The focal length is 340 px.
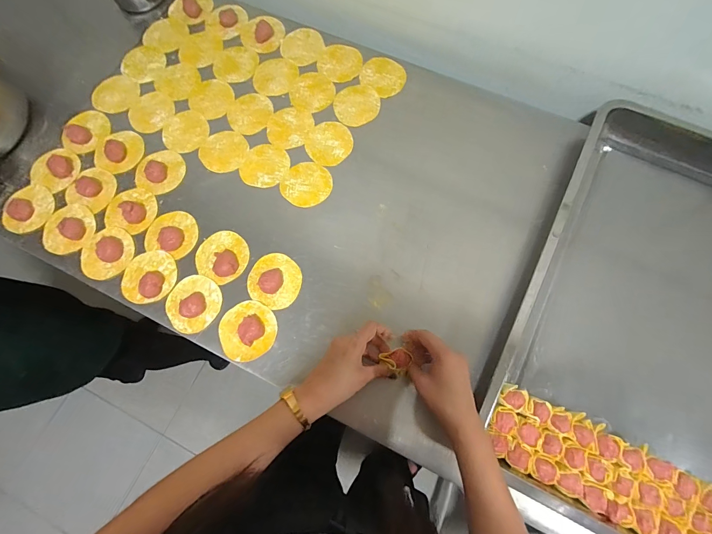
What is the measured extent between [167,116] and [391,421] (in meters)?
0.628

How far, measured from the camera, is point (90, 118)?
0.589m

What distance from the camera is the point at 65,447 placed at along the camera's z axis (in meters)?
1.168

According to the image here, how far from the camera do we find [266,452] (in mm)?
345

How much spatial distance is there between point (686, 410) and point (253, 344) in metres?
0.606

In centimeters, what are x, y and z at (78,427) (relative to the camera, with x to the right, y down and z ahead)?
(-96.8, 56.1, 117.9)

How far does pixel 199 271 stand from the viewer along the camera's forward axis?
521 millimetres

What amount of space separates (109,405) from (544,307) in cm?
142.0

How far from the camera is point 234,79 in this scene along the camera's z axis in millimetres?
617

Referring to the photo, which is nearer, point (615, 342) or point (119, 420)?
point (615, 342)

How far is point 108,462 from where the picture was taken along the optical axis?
1.197 meters

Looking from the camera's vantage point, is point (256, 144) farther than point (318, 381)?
Yes

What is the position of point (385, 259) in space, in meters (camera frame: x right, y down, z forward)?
(0.046, -0.011, 0.522)

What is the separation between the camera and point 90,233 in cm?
53.8

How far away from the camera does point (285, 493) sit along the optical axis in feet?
2.383

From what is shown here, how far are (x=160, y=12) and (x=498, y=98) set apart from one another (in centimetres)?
69.8

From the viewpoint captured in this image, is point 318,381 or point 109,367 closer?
point 318,381

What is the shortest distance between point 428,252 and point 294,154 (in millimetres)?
280

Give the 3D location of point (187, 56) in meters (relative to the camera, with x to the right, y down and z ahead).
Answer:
(-0.316, -0.396, 0.634)

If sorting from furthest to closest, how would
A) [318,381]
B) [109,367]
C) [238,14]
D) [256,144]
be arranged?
1. [109,367]
2. [238,14]
3. [256,144]
4. [318,381]

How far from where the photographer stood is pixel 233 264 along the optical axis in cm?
51.5

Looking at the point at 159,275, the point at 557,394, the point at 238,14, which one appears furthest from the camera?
the point at 238,14

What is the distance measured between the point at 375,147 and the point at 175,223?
1.156ft
